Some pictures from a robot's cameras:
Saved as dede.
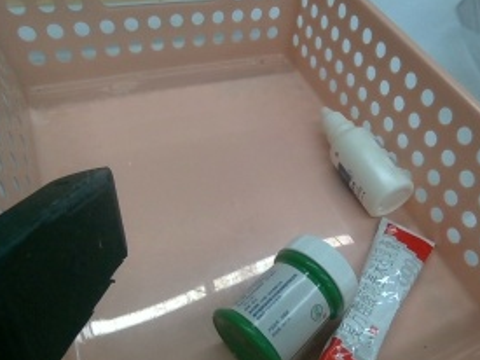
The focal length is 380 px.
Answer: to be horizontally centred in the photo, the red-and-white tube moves left.
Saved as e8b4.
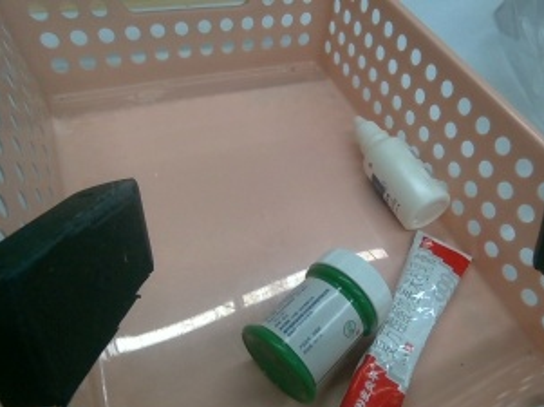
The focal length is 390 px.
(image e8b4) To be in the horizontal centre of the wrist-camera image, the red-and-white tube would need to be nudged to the left.
